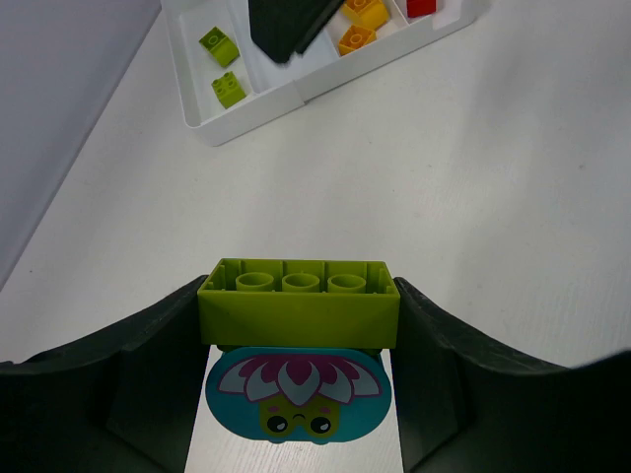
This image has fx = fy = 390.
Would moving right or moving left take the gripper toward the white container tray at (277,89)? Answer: Left
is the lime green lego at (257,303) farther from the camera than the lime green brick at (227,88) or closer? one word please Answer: Closer
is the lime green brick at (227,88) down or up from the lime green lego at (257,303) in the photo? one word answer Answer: Up
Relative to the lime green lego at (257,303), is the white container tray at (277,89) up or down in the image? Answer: Up
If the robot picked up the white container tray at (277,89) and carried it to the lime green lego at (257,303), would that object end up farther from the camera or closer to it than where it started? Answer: Closer
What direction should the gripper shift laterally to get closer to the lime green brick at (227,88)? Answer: Left
